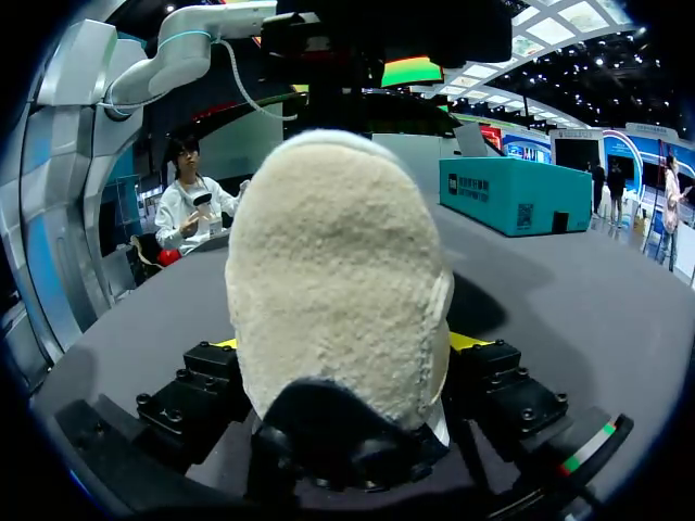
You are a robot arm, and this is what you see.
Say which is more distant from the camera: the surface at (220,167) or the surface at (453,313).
surface at (220,167)
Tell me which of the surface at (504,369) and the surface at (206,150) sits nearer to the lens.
surface at (504,369)
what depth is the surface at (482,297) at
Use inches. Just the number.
7.5
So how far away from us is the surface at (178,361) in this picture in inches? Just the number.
4.9
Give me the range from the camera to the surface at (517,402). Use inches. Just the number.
1.7
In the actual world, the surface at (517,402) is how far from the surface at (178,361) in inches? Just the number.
8.1
